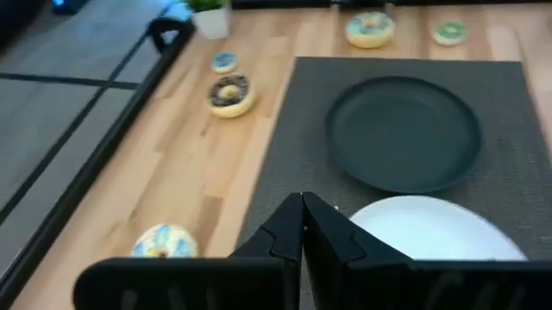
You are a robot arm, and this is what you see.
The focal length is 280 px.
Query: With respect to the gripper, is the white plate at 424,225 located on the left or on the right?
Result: right
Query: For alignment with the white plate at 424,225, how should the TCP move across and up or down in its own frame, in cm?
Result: 15.3 centimetres right, then 12.1 centimetres down
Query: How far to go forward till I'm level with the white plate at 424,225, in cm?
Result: 16.9 centimetres
